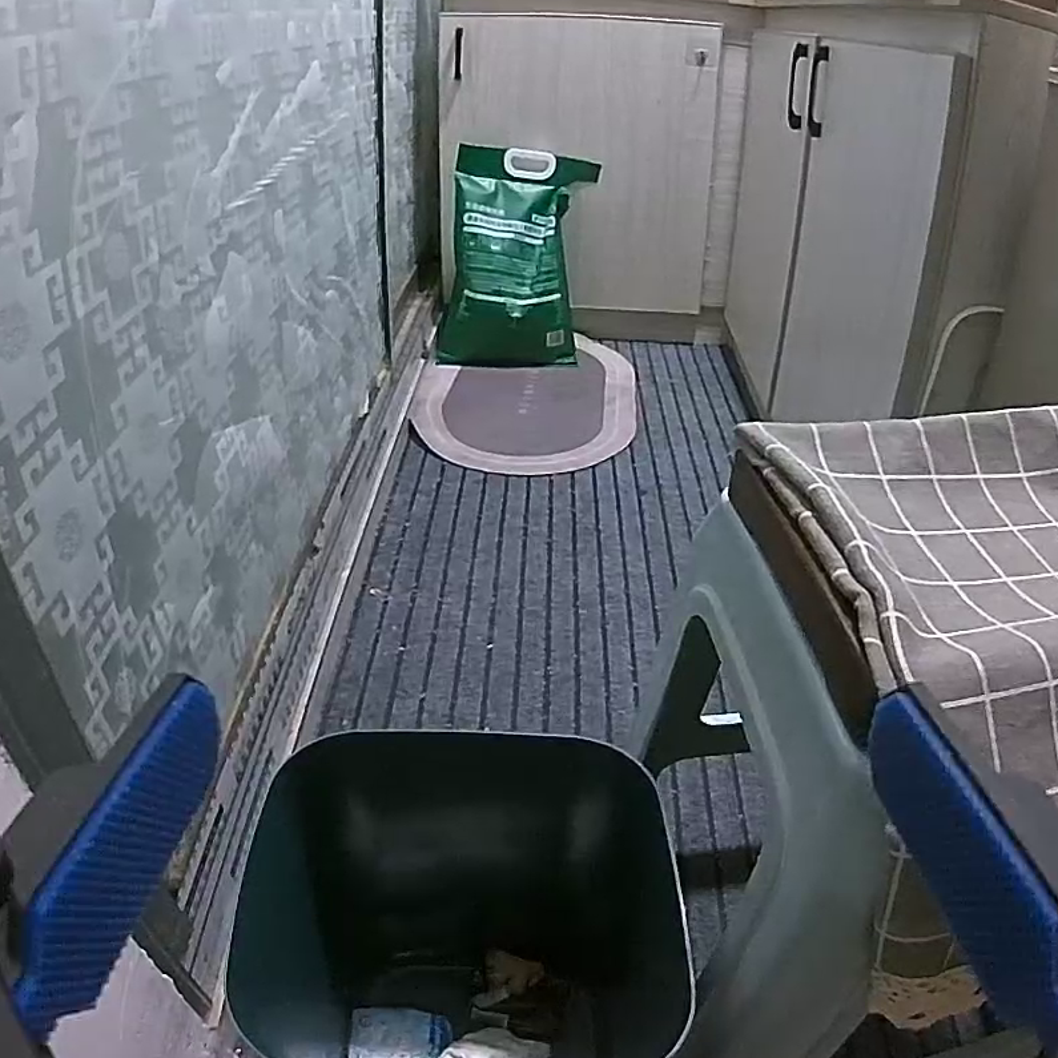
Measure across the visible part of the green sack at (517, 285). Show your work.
Actual size ≈ 41.4 cm
Edges: (510, 364), (529, 150)
Size in pixels = √((529 - 510)² + (364 - 150)²) = 215 px
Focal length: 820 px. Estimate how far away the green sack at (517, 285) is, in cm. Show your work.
Distance from the camera = focal length × actual size / size in pixels = 820 × 41.4 / 215 = 157.9 cm
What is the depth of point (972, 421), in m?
0.416
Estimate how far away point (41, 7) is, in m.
0.299
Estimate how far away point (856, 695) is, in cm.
27.6
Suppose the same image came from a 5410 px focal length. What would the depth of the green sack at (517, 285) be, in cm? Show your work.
Distance from the camera = focal length × actual size / size in pixels = 5410 × 41.4 / 215 = 1041.7 cm
